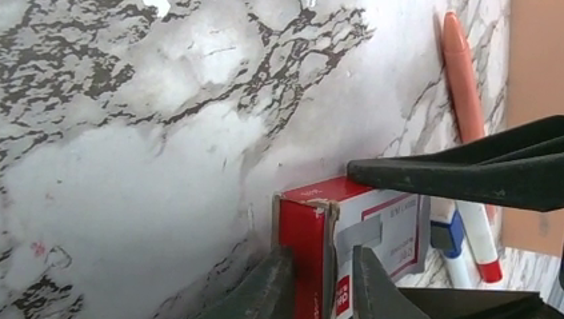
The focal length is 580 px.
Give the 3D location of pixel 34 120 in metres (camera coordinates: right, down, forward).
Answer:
(-0.038, -0.006, 0.095)

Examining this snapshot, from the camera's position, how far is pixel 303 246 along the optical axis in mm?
147

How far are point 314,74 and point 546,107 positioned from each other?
23.2 cm

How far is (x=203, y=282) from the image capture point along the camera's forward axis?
0.434ft

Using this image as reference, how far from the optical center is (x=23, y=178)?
0.311 ft

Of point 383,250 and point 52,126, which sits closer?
point 52,126

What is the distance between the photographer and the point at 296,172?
15.9cm

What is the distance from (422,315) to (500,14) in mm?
261

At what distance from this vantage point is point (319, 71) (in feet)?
0.533

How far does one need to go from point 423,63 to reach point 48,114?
16.3 cm

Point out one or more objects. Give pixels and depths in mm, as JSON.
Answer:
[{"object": "orange pen", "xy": [460, 79], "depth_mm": 247}]

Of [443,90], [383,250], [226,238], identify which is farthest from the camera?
[443,90]

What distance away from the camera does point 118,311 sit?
0.113 m

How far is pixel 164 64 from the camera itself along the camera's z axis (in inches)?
4.57

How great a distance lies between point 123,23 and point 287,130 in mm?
57

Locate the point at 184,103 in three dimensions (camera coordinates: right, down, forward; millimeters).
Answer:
(-19, -11, 122)

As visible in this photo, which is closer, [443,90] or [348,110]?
[348,110]

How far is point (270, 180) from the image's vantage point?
0.489ft
